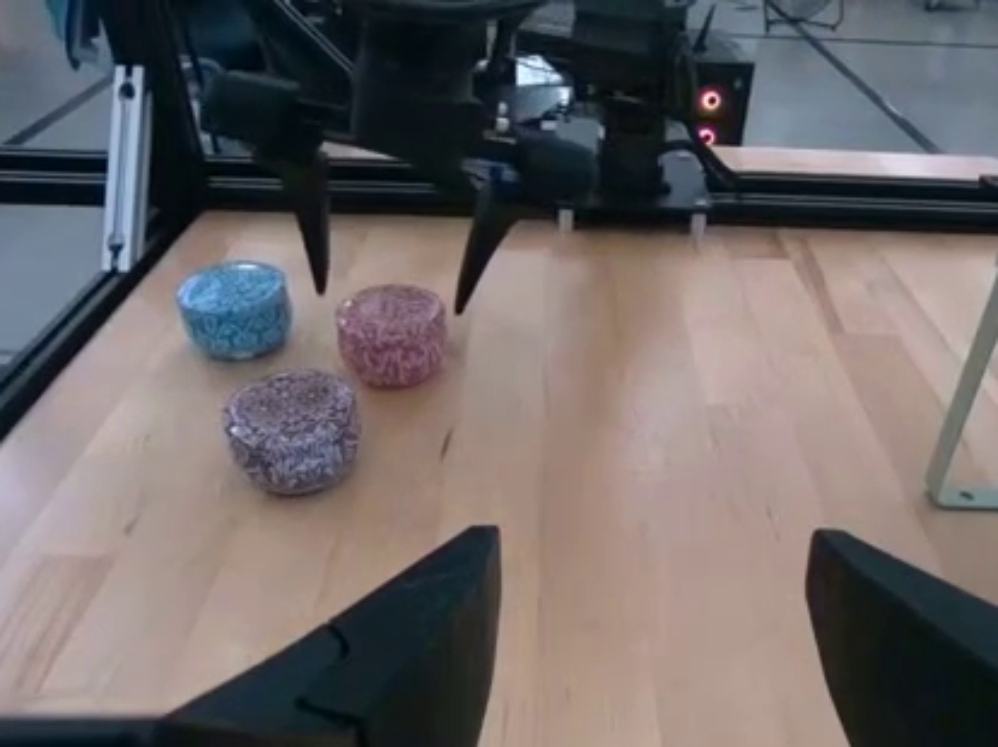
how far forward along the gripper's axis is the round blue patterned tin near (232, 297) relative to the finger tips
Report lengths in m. Approximately 0.357 meters.
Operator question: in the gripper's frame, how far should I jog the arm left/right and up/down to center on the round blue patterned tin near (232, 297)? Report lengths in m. 0.220 meters to the left, 0.033 meters down.
